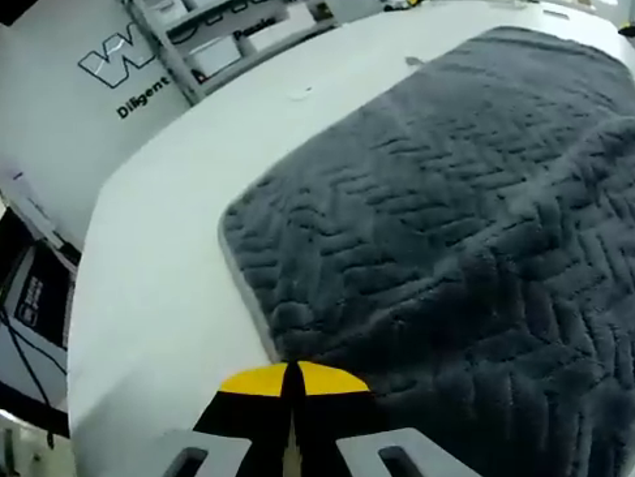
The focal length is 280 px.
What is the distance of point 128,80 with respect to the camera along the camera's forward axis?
5.458 feet

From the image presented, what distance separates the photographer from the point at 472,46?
29.8 cm

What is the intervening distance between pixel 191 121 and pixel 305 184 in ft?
1.970

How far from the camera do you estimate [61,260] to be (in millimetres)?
1531

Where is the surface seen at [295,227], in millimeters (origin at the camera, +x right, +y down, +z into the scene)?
(-13, -7, 165)

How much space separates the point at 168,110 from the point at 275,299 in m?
2.564

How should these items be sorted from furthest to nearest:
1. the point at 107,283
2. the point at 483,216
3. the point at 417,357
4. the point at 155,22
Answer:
the point at 155,22 > the point at 107,283 > the point at 483,216 > the point at 417,357

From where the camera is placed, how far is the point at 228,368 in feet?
0.451

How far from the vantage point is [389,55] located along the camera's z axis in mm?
399

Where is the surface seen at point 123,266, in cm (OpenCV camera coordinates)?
(-22.7, 3.3, 26.7)

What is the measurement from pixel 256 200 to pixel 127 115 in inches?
96.85

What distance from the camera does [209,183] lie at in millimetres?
303

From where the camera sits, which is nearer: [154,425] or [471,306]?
[471,306]

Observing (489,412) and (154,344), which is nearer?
(489,412)

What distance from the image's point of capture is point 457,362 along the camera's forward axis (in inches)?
3.45

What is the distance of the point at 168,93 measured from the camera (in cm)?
194.7

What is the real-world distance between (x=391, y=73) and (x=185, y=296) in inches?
14.55

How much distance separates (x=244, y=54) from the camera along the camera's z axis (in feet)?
6.658

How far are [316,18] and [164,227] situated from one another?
2882mm

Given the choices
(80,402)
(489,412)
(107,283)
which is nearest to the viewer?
(489,412)

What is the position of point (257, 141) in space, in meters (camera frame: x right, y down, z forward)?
(-0.073, -0.122, 0.326)

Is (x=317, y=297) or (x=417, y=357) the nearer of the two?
(x=417, y=357)

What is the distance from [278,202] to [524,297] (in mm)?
160
